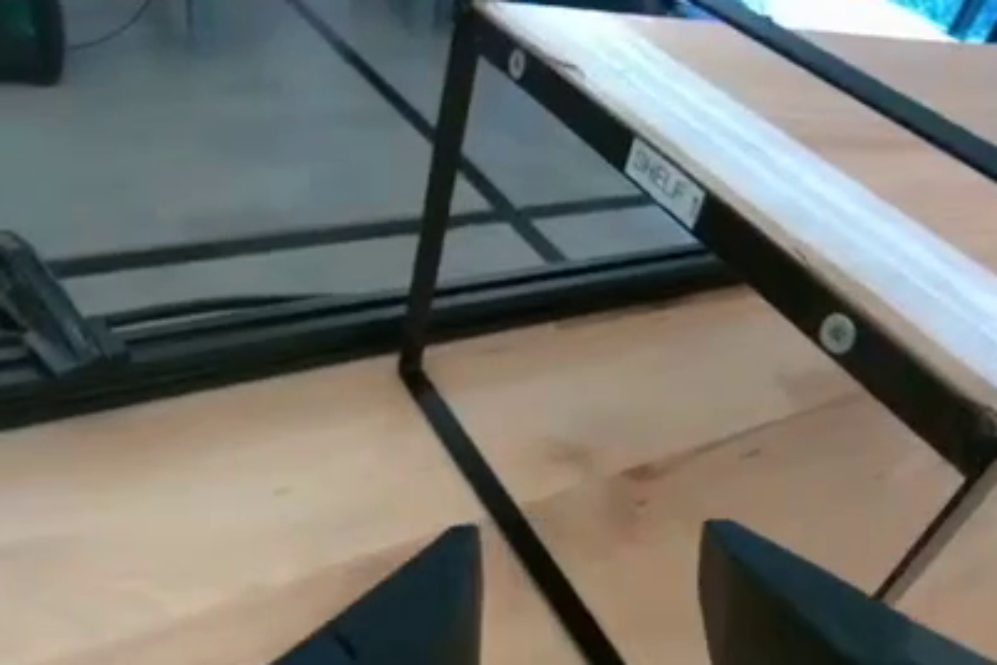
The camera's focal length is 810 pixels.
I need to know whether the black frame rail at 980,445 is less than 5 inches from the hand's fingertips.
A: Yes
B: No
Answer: A
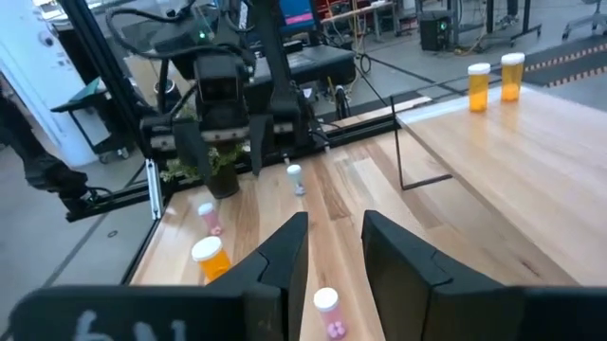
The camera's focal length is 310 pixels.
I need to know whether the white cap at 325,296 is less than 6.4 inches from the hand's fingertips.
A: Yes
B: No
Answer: B
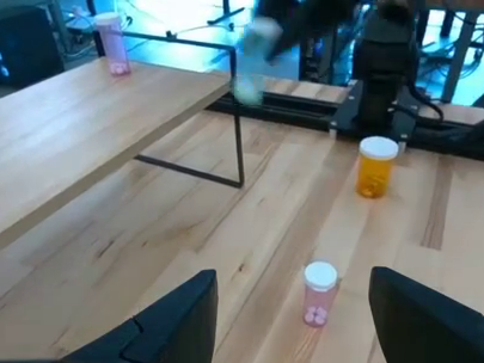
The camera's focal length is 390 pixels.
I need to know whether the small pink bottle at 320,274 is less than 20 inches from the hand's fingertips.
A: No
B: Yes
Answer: B
